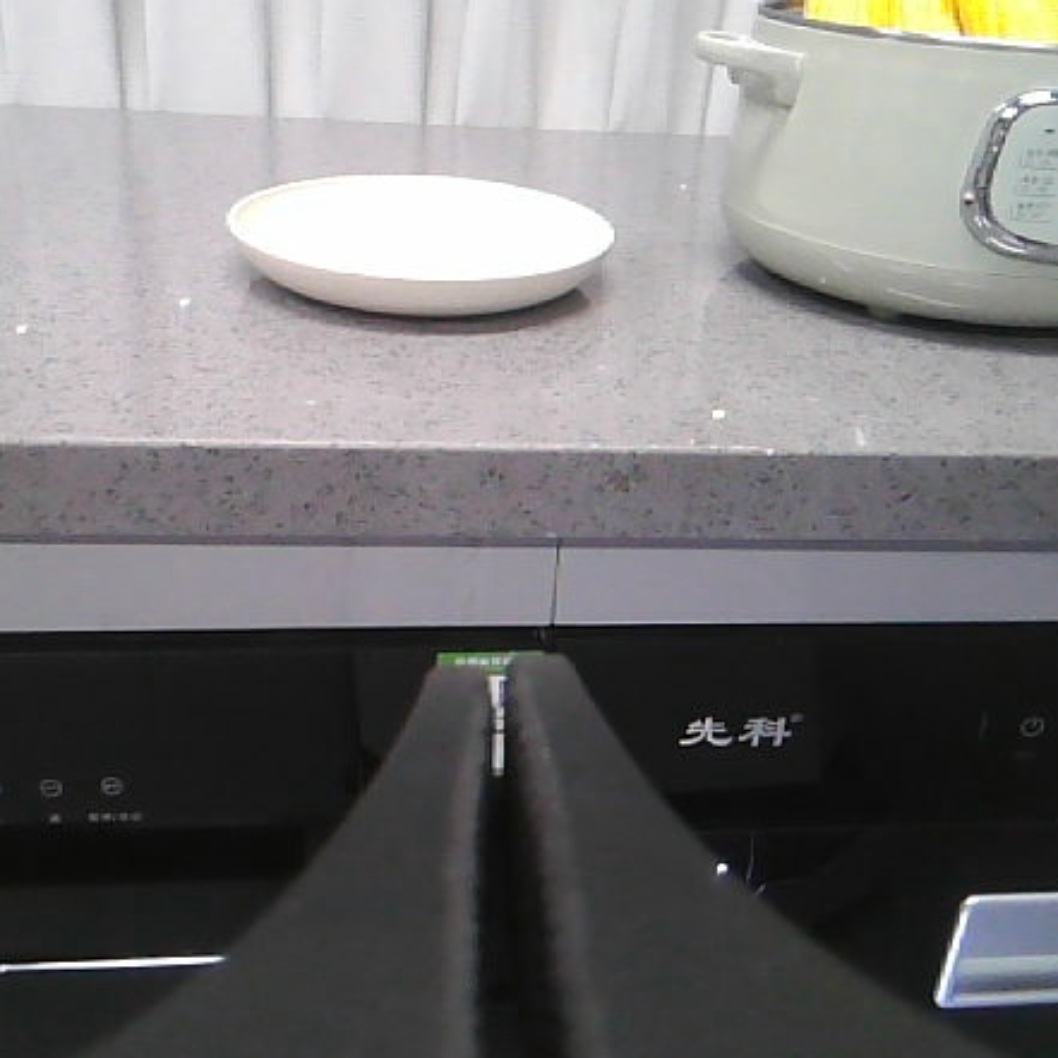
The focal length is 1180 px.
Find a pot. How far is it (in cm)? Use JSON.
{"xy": [958, 178], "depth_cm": 52.4}
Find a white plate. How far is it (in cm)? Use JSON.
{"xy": [409, 245], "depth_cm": 64.3}
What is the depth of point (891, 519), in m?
0.46
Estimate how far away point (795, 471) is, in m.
0.45
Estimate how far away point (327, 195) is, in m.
0.67
